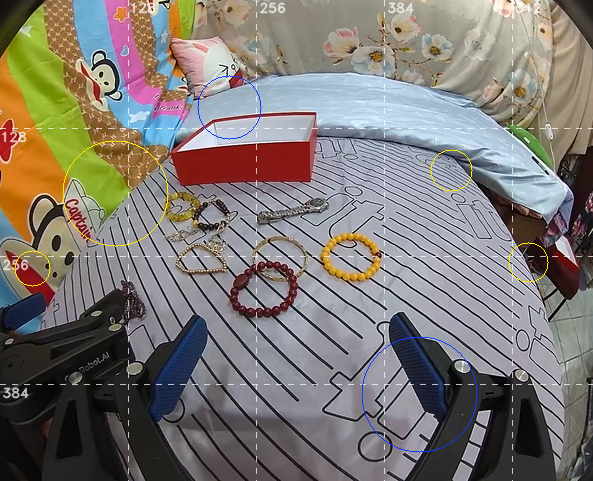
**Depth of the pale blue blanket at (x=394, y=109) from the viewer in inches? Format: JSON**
{"result_in": 24}

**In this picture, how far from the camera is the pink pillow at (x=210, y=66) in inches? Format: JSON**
{"result_in": 32}

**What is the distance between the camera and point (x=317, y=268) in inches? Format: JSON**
{"result_in": 10}

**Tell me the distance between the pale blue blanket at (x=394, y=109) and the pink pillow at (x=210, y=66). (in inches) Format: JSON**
{"result_in": 31}

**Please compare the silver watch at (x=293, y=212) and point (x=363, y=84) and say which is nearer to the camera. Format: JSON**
{"result": "silver watch at (x=293, y=212)"}

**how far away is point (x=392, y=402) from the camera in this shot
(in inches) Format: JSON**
{"result_in": 6}

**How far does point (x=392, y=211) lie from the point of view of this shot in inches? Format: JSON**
{"result_in": 12}

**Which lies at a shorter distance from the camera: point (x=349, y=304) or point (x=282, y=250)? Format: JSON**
{"result": "point (x=349, y=304)"}

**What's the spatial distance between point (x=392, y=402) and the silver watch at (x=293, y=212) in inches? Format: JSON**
{"result_in": 9}

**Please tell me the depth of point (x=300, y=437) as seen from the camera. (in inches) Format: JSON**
{"result_in": 5}

